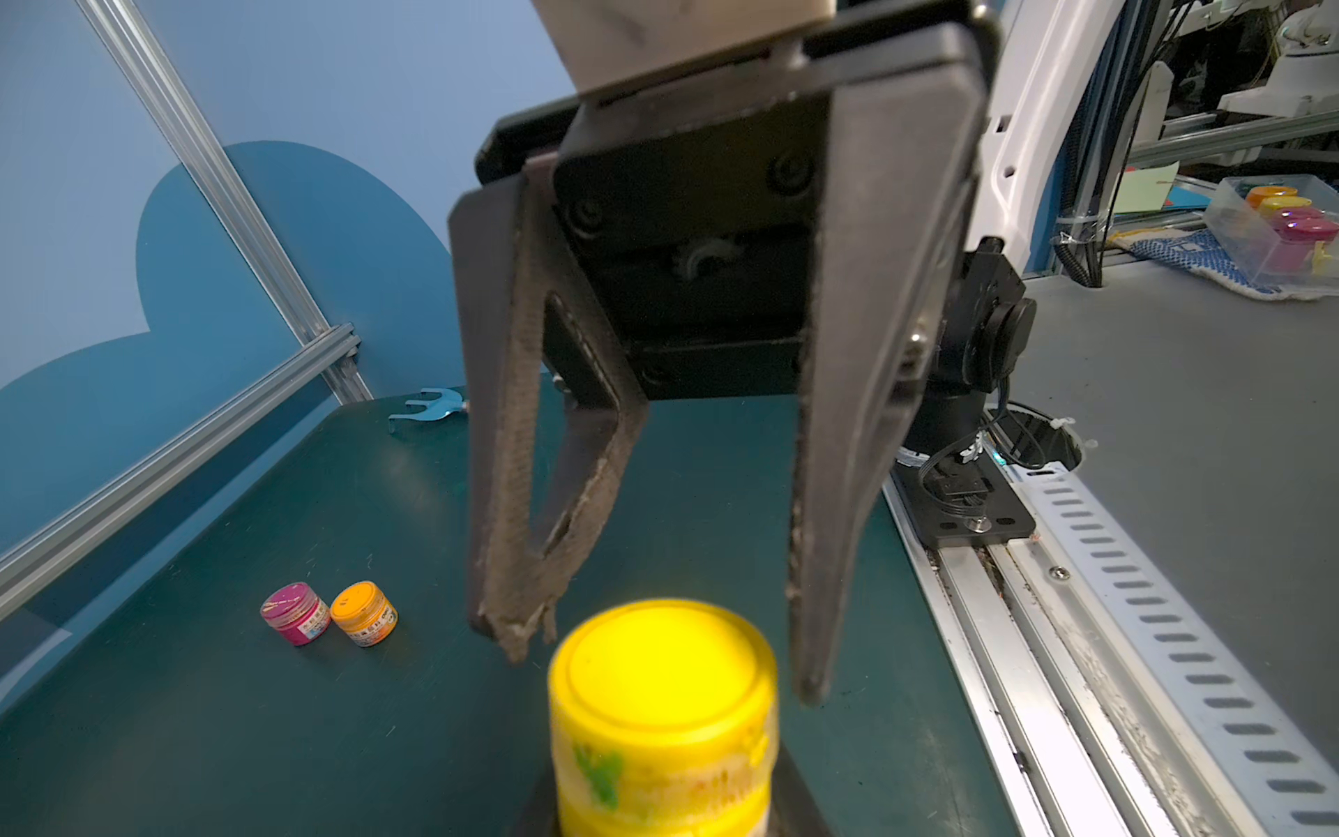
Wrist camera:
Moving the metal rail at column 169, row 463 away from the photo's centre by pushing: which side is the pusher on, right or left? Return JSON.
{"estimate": "right"}

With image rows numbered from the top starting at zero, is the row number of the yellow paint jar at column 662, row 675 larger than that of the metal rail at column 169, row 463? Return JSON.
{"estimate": "yes"}

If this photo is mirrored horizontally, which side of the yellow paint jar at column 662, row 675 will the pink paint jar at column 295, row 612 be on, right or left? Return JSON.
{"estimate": "right"}

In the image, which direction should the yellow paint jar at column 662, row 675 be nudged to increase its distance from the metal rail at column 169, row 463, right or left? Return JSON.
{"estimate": "right"}

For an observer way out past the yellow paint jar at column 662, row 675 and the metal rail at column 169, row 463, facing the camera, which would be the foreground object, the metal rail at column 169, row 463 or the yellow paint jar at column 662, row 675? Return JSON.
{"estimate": "the metal rail"}

